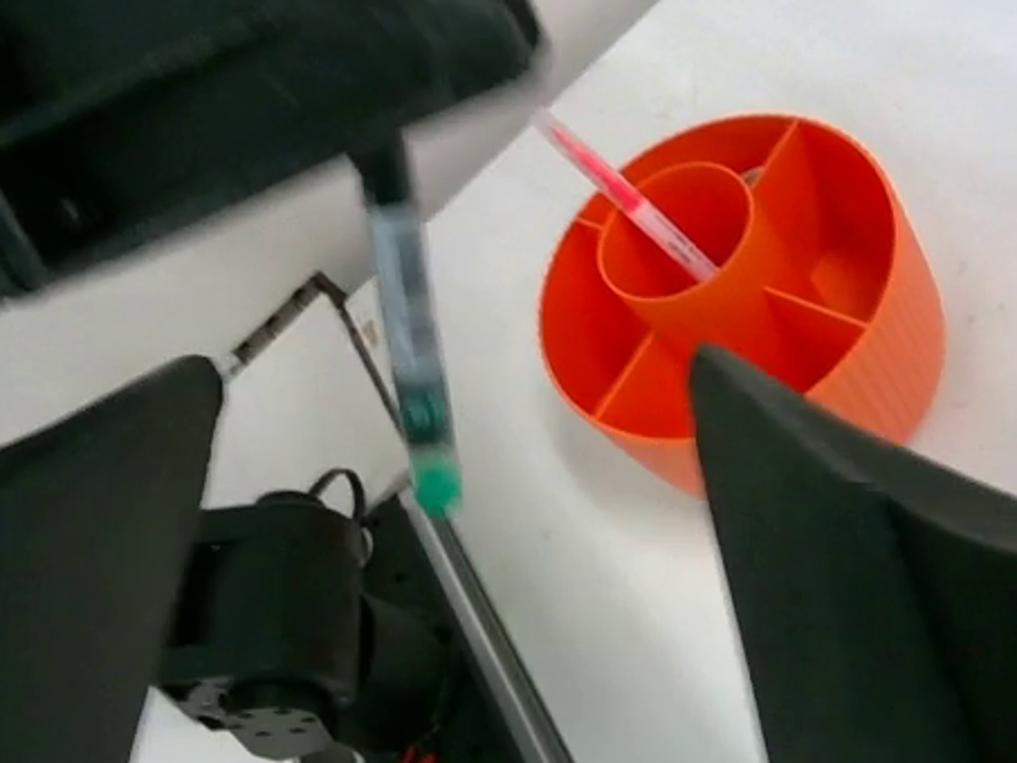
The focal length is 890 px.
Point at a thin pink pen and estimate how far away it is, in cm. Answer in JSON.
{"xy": [627, 198], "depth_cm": 33.9}
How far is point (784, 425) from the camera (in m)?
0.10
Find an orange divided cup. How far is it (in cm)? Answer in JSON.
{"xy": [827, 259], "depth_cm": 39.3}
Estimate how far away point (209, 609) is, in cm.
32.0
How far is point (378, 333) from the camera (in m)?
0.59
